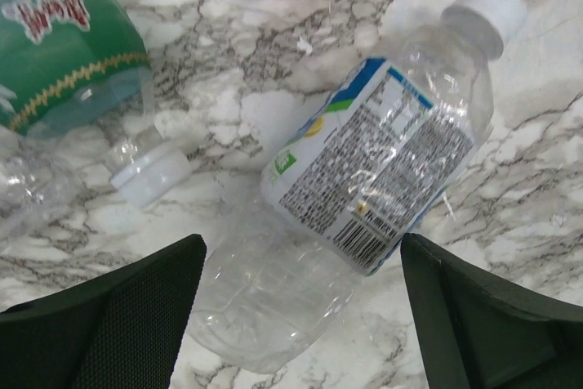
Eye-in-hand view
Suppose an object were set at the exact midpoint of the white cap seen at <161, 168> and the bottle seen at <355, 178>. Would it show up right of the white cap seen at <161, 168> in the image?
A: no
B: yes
B

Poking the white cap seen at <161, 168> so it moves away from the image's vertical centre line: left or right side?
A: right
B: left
A

